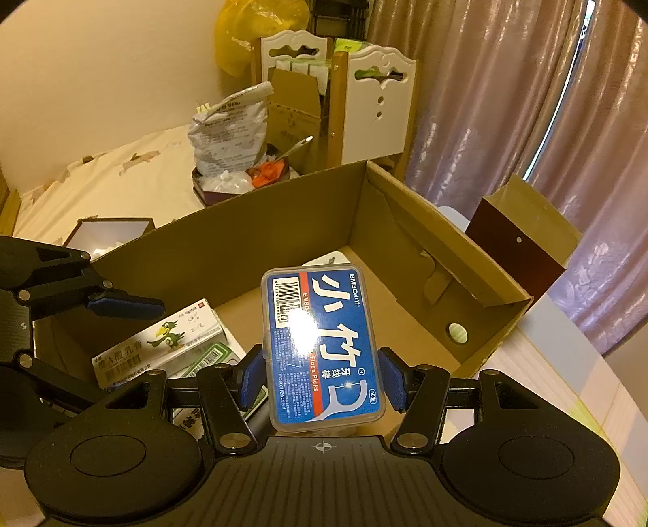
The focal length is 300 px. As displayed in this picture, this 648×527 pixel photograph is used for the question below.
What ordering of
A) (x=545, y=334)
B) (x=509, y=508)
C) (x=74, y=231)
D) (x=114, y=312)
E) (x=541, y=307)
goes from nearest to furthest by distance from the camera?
(x=509, y=508) < (x=114, y=312) < (x=545, y=334) < (x=541, y=307) < (x=74, y=231)

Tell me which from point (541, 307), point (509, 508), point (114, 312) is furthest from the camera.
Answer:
point (541, 307)

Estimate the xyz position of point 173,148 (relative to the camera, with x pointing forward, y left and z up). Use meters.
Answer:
(1.057, 0.617, 0.544)

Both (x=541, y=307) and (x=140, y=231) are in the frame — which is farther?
(x=140, y=231)

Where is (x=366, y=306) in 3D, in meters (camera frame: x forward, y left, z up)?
(0.139, -0.020, -0.012)

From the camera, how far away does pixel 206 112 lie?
0.75 meters

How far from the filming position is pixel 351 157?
2.957 ft

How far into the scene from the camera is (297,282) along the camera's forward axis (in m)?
0.14

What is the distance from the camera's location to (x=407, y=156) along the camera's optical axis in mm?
1078

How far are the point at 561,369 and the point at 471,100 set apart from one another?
1184 mm

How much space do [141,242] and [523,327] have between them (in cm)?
43.9

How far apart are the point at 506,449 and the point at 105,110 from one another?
1.50 meters

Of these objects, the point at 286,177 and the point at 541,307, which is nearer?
the point at 541,307

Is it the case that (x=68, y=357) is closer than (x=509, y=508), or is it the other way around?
(x=509, y=508)

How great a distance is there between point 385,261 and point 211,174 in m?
0.72

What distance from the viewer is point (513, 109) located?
90.1 cm

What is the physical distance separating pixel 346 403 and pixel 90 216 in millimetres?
1052

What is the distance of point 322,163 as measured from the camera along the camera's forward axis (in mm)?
912

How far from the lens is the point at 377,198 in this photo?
11.78 inches

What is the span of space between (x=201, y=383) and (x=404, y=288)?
0.888 feet

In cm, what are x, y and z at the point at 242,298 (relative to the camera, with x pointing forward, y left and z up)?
(32.1, 8.8, -2.0)

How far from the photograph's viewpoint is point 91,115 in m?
0.86

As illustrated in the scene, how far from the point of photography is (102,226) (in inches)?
24.32
